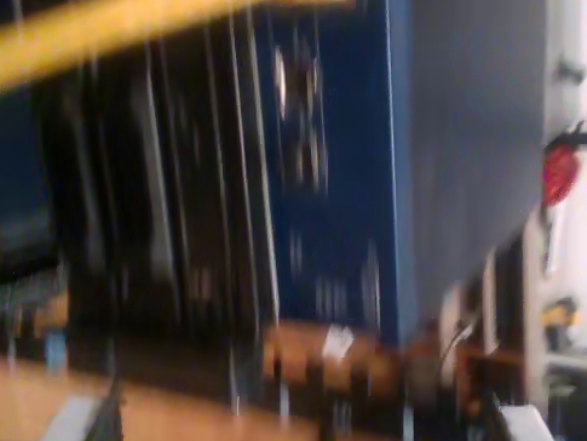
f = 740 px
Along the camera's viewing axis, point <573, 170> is 0.873 m out.
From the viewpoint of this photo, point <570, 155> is 0.873 m away.
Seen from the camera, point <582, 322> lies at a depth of 0.918 m.
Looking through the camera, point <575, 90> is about 0.859 m away.
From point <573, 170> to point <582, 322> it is 0.195 m.
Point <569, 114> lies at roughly 0.867 m from the camera.
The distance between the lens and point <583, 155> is 0.870 m.
